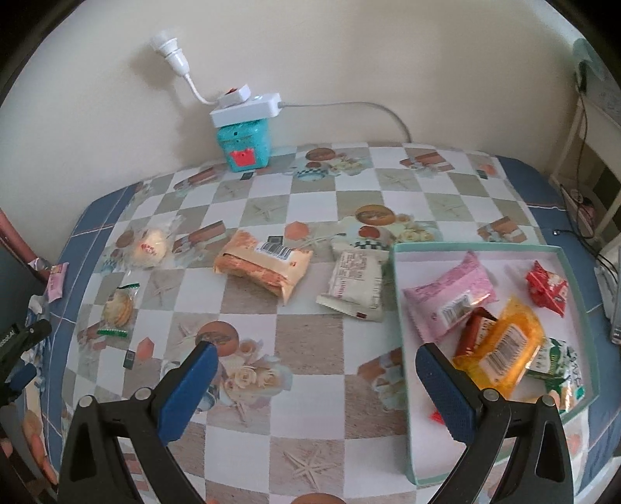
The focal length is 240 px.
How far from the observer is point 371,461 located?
156mm

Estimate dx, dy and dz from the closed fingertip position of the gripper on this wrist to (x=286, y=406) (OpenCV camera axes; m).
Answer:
(-0.027, 0.084, 0.063)

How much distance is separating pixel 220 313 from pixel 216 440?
0.455ft

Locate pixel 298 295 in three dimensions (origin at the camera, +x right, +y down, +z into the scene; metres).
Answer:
(-0.017, 0.024, 0.250)

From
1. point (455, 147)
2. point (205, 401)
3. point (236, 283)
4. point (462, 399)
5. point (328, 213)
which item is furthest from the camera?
point (455, 147)

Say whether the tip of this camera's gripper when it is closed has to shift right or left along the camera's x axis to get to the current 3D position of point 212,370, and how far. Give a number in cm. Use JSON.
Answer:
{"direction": "left", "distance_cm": 4.8}

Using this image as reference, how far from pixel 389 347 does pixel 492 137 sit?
0.515 m

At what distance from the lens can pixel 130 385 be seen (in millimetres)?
202

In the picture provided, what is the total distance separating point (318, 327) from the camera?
0.757 ft

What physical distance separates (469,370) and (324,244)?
8.12 inches

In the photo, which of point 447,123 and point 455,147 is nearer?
point 447,123

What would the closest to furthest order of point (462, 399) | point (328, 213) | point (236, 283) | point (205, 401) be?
point (462, 399) < point (205, 401) < point (236, 283) < point (328, 213)

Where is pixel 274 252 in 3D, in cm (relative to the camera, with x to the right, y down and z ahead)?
(-4.1, -2.1, 24.1)

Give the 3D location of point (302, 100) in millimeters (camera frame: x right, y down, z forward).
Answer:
(-21, -305, 340)

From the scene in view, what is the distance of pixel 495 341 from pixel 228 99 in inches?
17.63

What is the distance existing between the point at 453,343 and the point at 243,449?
226 millimetres

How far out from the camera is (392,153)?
0.374m

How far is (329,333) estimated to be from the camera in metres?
0.226

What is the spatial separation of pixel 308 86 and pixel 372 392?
1.484 feet

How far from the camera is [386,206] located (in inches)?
12.14

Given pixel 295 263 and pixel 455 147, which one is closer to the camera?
pixel 295 263

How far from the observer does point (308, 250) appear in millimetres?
280

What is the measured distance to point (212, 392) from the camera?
20.1cm

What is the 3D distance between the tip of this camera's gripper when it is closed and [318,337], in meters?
0.099

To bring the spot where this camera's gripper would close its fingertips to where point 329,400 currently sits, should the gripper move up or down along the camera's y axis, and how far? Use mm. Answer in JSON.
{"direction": "down", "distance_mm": 78}

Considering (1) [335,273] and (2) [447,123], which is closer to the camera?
(1) [335,273]

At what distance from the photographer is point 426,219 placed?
291mm
